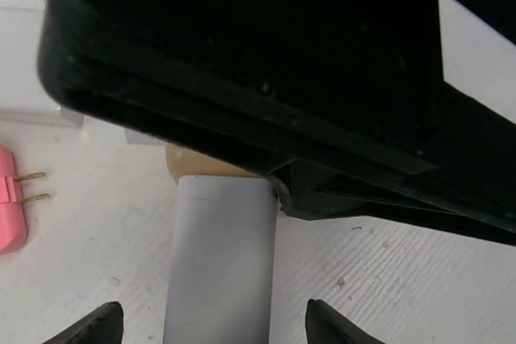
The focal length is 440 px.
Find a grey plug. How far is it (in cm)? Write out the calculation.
Location: (219, 271)
Edges: (172, 267), (271, 275)
Size in pixels = √((271 - 172)² + (275 - 267)²) = 99 px
Physical size ≈ 2.8 cm
Distance = focal length × physical size / size in pixels = 440 × 2.8 / 99 = 12.4 cm
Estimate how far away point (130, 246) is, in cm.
24.3
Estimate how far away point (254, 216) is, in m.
0.126
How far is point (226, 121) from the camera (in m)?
0.048
